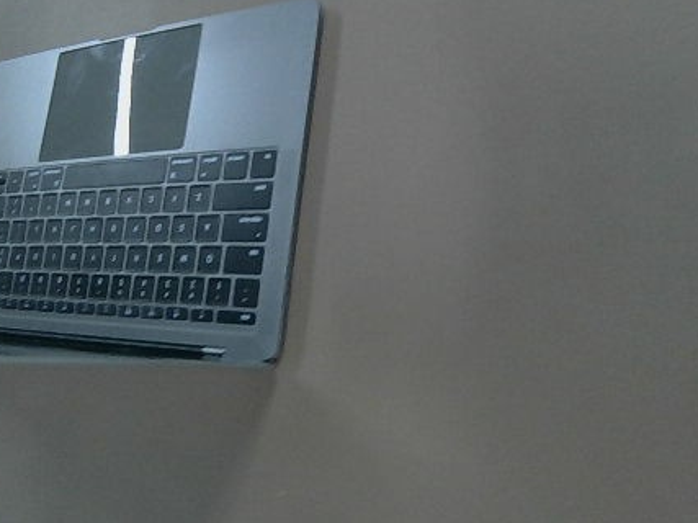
Which one is more in the foreground, pixel (147, 272) or pixel (460, 273)? Answer in a sentence.
Answer: Between pixel (147, 272) and pixel (460, 273), the lens is nearest to pixel (460, 273).
How far from the camera would you say pixel (334, 98) is? In cm, please. Answer in a sentence.
Answer: From the lens, pixel (334, 98) is about 42.1 cm away.
Tell me how far into the scene pixel (355, 265) sits, measured from the camera. In cm, please. Answer in a sentence.
Answer: The estimated depth of pixel (355, 265) from the camera is 39.2 cm.
How far away does pixel (277, 448) sit from the point where this was shot? In cm, please. Answer in a sentence.
Answer: Pixel (277, 448) has a depth from the camera of 39.1 cm.
Do you think pixel (250, 453) or pixel (682, 350) is closer to the camera? Answer in a sentence.
Answer: Out of pixel (250, 453) and pixel (682, 350), closest to the camera is pixel (682, 350).
How far are pixel (147, 272) and pixel (277, 448) from each other? In cm, please. Answer in a sentence.
Answer: Pixel (277, 448) lies at a distance from pixel (147, 272) of about 13.6 cm.
Distance of pixel (334, 98) relative to pixel (460, 273)? In cm, please. Answer in a sentence.
Answer: As the crow flies, pixel (460, 273) to pixel (334, 98) is 12.7 cm.
